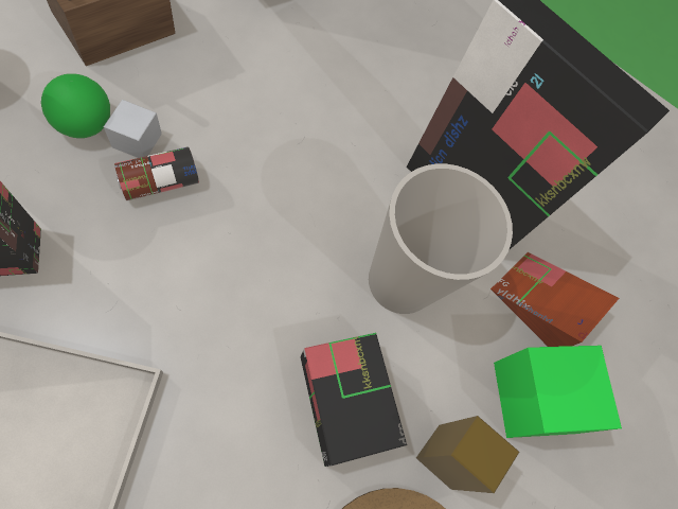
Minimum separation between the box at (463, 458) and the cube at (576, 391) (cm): 2.6
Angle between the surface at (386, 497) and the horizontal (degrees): 0
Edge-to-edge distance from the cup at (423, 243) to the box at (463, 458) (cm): 6.9
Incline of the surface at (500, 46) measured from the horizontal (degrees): 90
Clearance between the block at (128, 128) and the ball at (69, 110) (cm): 0.4
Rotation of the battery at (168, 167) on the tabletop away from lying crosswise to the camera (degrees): 21
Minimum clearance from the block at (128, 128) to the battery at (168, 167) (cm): 0.7
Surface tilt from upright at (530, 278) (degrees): 61
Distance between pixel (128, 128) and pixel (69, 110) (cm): 3.7
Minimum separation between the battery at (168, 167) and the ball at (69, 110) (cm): 2.9
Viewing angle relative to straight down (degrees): 24
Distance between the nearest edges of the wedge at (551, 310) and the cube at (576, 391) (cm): 0.5
